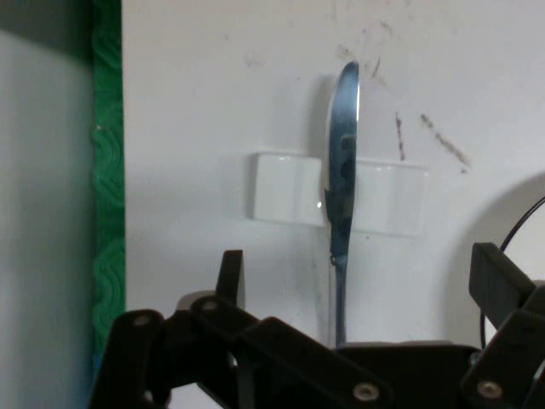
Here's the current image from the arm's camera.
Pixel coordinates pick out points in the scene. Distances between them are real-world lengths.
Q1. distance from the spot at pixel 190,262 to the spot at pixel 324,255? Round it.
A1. 3in

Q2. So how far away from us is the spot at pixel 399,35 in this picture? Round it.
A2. 13in

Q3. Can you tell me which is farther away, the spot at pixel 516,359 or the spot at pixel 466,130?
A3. the spot at pixel 466,130

